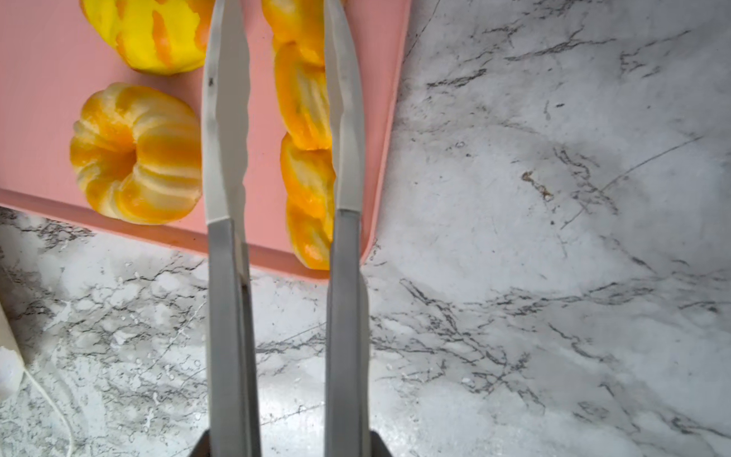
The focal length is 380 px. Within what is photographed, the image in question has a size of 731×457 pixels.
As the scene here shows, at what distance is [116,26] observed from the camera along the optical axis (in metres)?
0.219

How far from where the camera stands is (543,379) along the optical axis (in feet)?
0.750

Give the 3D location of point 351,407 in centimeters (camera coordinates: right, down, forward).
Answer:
(-0.3, 3.5, 7.7)

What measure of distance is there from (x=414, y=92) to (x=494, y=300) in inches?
4.75

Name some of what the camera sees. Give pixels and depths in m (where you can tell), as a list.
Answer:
- white cord handle [34,440]
- braided stick [299,91]: 0.205 m
- pink tray [22,62]: 0.279 m

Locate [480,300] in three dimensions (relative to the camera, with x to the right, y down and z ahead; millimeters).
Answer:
(63, 39, 231)

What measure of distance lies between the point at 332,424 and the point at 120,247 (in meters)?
0.279

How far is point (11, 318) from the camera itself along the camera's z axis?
0.305 metres

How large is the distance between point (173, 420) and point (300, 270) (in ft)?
0.557

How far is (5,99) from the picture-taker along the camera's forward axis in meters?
0.285

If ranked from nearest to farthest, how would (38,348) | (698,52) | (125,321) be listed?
1. (698,52)
2. (125,321)
3. (38,348)

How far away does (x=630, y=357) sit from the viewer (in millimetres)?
221

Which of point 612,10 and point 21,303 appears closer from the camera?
point 612,10

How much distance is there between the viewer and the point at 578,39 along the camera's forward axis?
0.706 ft

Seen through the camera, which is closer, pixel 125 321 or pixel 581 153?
pixel 581 153

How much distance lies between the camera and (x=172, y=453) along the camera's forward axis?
0.279 meters

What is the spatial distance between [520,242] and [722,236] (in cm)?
8.3

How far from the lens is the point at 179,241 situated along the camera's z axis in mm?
255
